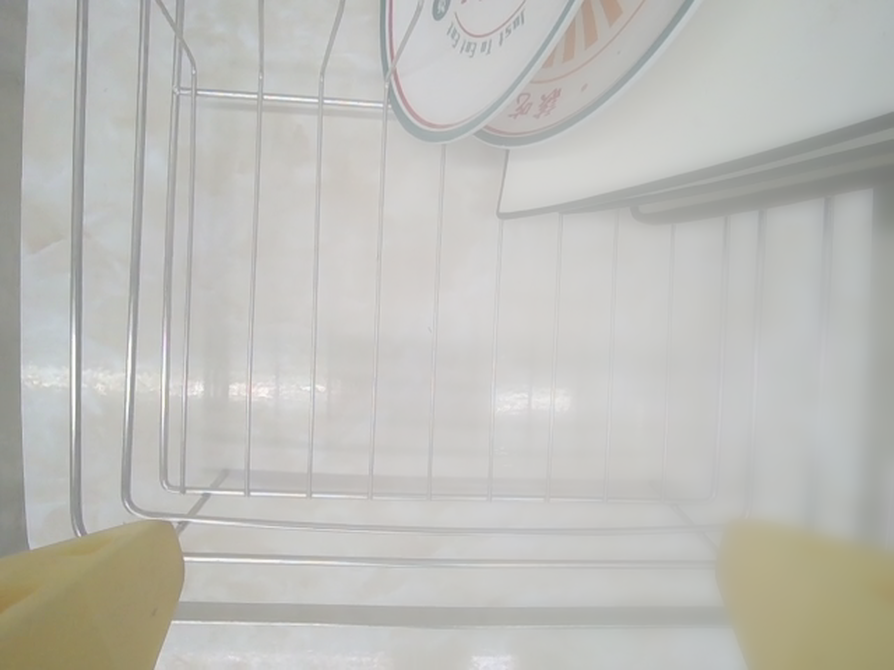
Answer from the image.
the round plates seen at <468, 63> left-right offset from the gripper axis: right: 0.9 cm
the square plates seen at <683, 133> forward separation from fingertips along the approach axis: 13.1 cm
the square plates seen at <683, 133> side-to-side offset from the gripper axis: right: 8.1 cm
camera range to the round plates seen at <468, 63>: 22.5 cm
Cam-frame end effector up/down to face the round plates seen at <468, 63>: up
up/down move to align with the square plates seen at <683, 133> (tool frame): up: 5.5 cm
